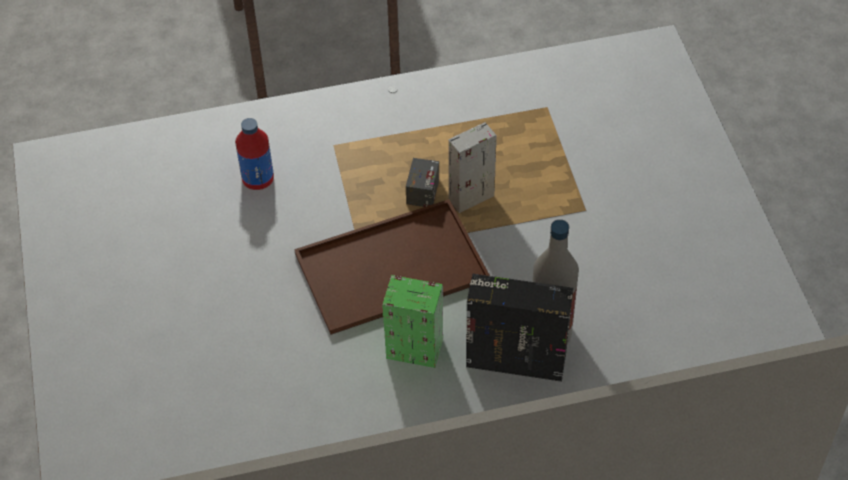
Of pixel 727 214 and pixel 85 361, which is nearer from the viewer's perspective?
pixel 85 361

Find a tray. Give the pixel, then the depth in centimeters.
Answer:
(382, 252), 272.6 centimeters

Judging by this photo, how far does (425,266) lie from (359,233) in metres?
0.14

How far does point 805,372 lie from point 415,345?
653 mm

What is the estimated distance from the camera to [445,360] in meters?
2.59

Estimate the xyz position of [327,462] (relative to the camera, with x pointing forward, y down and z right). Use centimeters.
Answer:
(232.8, 35.0, -15.2)

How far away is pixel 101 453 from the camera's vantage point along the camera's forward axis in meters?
2.48

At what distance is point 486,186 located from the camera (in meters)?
2.77

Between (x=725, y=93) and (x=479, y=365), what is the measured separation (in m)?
1.82

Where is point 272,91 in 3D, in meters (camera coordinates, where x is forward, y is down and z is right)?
(4.140, -0.415, -0.423)

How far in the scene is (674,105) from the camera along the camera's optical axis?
2945 mm

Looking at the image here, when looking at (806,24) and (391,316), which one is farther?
(806,24)

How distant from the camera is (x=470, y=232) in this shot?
2757mm

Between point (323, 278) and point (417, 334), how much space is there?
269 mm

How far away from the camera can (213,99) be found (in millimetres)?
4125

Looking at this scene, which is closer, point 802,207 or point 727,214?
point 727,214

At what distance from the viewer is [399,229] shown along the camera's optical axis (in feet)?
9.05

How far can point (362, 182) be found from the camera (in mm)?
2834
